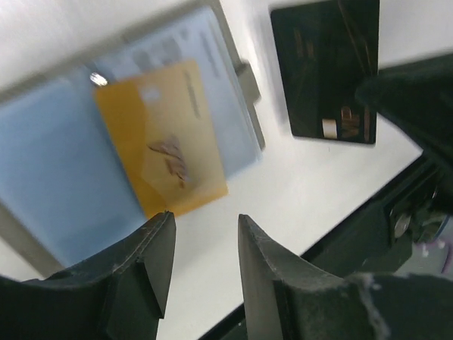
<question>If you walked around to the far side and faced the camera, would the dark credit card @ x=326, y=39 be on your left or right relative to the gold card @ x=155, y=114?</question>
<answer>left</answer>
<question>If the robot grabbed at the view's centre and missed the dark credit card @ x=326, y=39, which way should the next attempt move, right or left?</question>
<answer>right</answer>
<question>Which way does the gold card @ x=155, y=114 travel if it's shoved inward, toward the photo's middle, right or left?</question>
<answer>right</answer>
